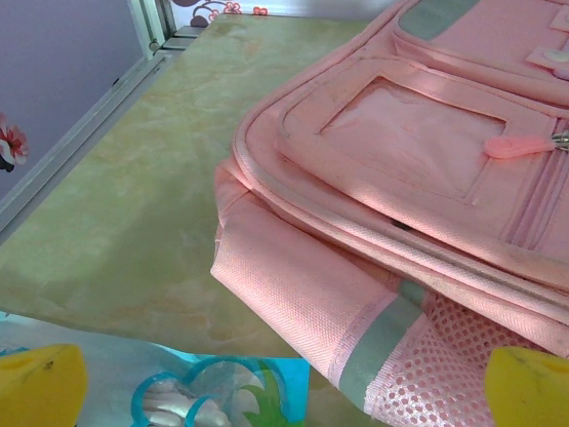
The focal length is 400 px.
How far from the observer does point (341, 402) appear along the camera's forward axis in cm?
15.7

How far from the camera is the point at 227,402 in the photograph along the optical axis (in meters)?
0.144

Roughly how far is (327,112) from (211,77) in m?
0.169

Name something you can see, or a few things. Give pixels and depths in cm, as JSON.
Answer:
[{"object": "blue packet", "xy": [209, 412], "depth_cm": 14.2}]

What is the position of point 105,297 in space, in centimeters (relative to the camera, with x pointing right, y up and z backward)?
(-8.9, -4.1, -19.7)

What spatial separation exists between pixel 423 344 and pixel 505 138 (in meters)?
0.109

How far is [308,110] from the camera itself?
21.3 cm

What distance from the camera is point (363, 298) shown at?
146 millimetres

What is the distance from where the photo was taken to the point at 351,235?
161mm

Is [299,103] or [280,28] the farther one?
[280,28]

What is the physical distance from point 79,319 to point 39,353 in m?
0.118

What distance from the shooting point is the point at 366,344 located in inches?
5.31

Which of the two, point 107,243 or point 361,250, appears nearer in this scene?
point 361,250

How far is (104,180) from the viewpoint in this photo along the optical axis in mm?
258

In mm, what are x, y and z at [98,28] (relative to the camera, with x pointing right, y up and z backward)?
(-183, 182, -391)

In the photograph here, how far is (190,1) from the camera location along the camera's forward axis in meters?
0.446

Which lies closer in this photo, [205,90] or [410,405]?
[410,405]

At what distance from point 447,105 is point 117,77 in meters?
0.348
